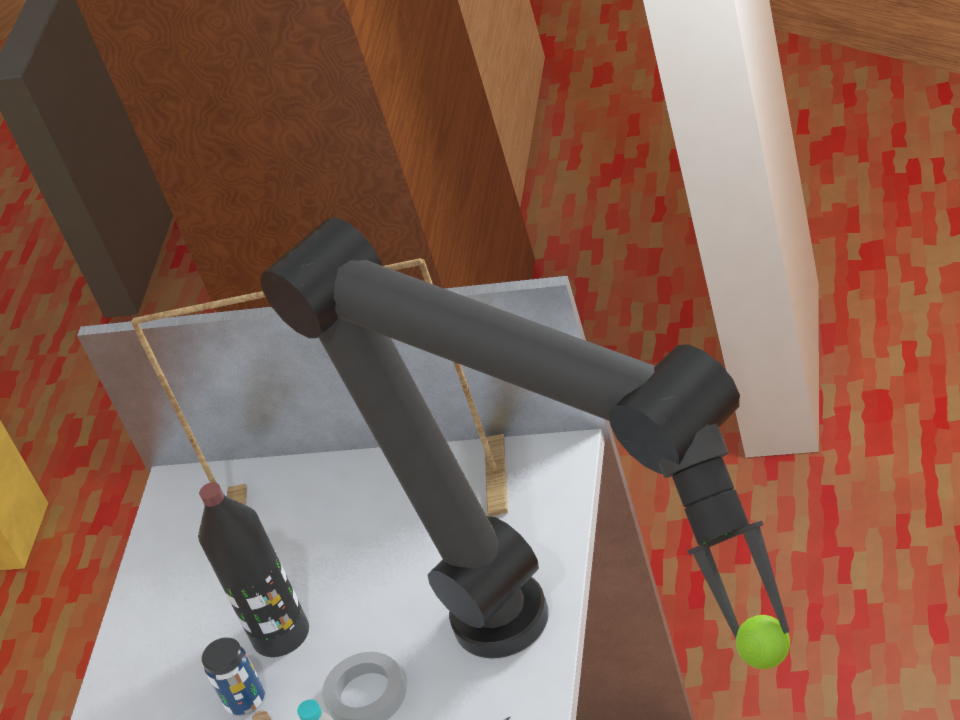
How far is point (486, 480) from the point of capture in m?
2.99

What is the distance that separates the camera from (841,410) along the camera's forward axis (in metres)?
4.00

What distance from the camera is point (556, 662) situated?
2717 mm

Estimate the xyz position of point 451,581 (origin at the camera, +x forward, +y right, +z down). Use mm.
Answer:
(2666, -38, 299)

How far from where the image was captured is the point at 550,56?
16.952 ft

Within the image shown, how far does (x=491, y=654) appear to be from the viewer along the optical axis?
273.8 centimetres

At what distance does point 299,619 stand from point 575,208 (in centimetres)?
204.3

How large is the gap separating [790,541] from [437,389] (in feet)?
3.50

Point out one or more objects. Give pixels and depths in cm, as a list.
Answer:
- jar (232, 676): 272.5 cm

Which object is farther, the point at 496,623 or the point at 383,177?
the point at 383,177

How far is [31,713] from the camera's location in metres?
3.95

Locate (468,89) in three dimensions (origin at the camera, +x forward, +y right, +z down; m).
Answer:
(4.118, -0.024, -0.563)

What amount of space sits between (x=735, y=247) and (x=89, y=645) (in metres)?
1.55

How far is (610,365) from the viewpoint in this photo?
90.63 inches

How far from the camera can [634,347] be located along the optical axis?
428.7 centimetres

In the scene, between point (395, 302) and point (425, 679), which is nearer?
point (395, 302)

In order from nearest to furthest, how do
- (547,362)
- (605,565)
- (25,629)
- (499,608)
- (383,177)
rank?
(547,362) < (499,608) < (605,565) < (383,177) < (25,629)

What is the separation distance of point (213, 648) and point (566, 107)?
2540mm
